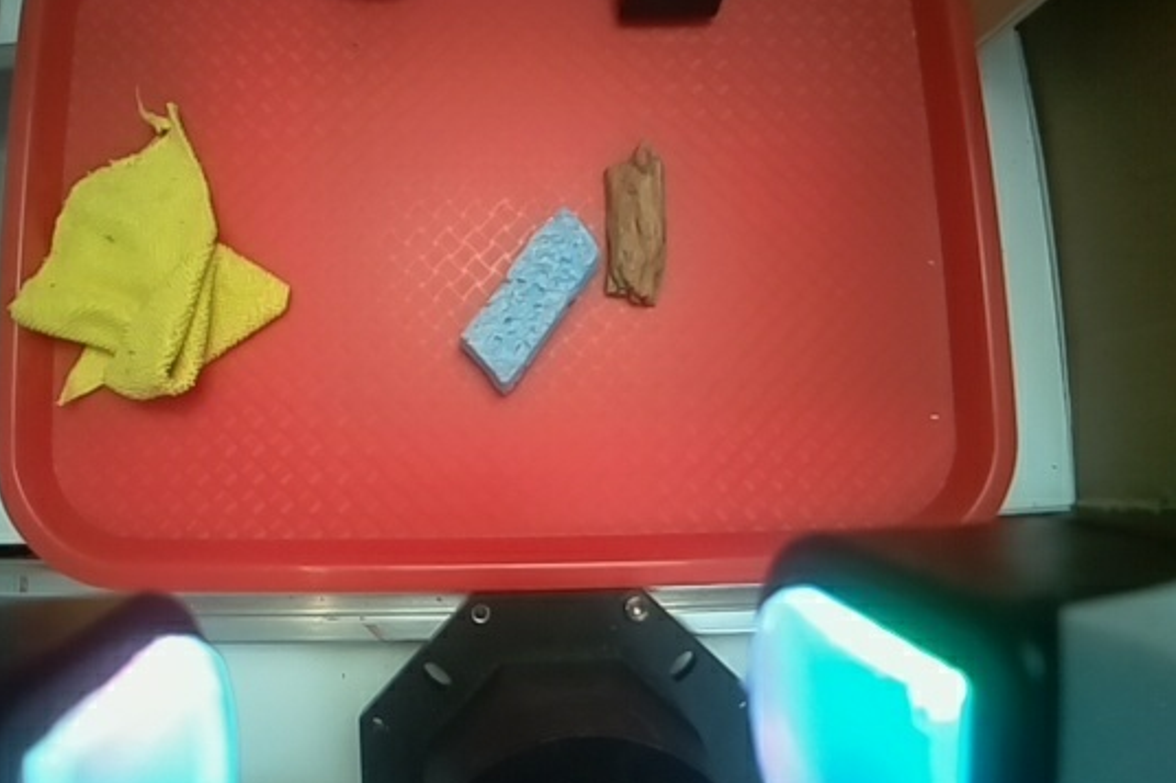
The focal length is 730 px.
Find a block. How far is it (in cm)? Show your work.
Pixel: (558, 264)
Edges: (483, 368), (583, 227)
Span in the image = sqrt((583 - 483)**2 + (368 - 227)**2) = 173 px
Physical span ~ 6.7 cm
Distance = focal length * physical span / span in the image = 730 * 6.7 / 173 = 28.3 cm
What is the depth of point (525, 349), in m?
0.278
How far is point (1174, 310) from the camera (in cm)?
24.9
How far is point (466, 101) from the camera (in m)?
0.309
